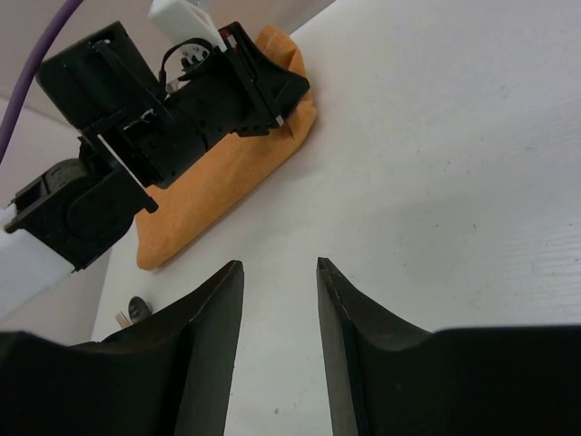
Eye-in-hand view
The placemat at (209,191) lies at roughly 48 centimetres from the camera.
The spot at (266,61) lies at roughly 34 centimetres from the camera.
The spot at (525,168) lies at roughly 25 centimetres from the camera.
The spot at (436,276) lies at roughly 27 centimetres from the camera.
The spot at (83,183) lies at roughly 24 centimetres from the camera.
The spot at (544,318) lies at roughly 22 centimetres from the camera.
